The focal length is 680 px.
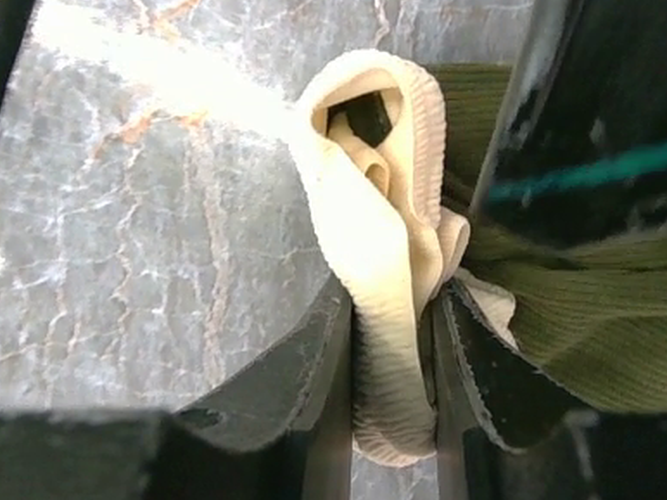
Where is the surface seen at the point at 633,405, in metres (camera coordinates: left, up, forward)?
(-0.068, -0.036, 0.151)

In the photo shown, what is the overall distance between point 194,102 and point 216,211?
0.03 metres

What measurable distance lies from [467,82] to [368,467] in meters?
0.10

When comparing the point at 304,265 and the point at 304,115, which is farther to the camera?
the point at 304,265

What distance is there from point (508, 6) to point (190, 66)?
0.07 metres

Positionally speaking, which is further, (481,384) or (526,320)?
(526,320)

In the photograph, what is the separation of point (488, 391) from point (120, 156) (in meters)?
0.11

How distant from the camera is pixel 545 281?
14.3 centimetres

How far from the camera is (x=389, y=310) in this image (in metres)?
0.12

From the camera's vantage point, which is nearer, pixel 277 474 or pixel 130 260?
pixel 277 474

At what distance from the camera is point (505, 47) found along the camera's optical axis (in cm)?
14.4

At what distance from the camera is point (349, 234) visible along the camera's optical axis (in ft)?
0.40

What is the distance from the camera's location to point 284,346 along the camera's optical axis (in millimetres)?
106

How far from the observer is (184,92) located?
0.15 meters

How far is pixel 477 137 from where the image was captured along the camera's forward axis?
143 millimetres

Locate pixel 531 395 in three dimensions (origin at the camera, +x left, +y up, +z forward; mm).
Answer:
(-25, -18, 84)

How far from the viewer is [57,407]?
7.23 inches

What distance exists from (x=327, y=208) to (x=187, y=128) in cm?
4.9

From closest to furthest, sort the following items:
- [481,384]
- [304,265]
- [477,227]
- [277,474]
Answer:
1. [277,474]
2. [481,384]
3. [477,227]
4. [304,265]

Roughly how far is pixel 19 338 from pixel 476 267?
11.4 cm

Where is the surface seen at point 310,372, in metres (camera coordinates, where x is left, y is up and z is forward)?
(0.003, -0.017, 0.095)

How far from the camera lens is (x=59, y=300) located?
0.17 meters

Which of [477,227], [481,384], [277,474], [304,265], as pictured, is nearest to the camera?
[277,474]
